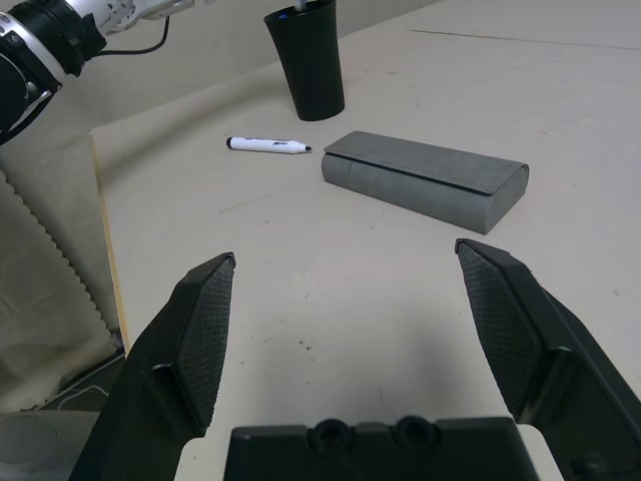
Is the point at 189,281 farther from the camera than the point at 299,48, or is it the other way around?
The point at 299,48

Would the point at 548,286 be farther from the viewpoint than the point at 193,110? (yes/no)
No

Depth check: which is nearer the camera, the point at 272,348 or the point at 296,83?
The point at 272,348

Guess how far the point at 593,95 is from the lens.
Approx. 35.2 cm

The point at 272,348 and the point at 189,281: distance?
Approx. 11.8 cm

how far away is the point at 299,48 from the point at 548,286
Approx. 30.7 cm

